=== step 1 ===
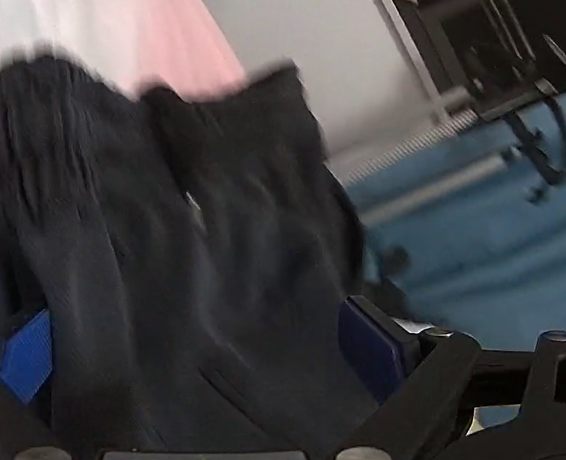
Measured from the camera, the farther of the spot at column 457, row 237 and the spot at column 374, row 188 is the spot at column 457, row 237.
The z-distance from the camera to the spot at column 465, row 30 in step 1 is 147cm.
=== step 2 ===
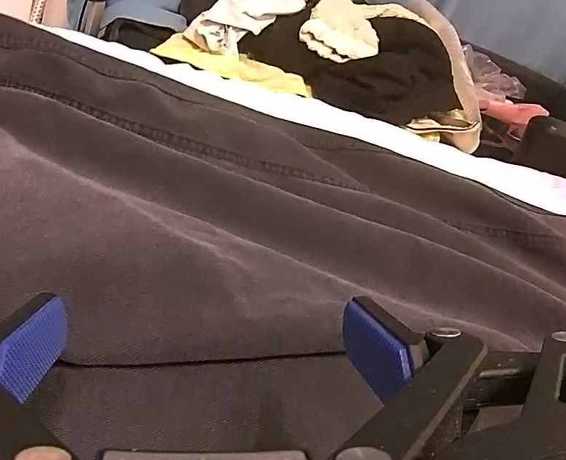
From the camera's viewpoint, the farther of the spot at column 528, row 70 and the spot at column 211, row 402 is the spot at column 528, row 70.
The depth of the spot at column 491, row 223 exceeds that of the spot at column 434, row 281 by 12cm.
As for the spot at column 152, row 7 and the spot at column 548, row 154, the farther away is the spot at column 152, row 7.
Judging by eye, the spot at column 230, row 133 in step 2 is 38cm from the camera.
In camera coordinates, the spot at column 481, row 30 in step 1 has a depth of 146cm.
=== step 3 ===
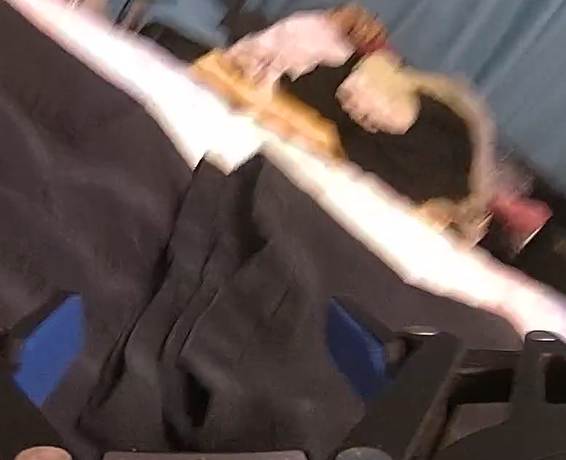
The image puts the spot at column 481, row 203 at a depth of 124cm.
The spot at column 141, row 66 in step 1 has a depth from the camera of 36cm.
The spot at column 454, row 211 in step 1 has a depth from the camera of 142cm.
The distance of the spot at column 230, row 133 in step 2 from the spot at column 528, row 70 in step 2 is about 160cm.
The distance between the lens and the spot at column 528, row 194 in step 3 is 159cm.
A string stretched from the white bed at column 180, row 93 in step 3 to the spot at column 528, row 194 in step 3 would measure 143cm.
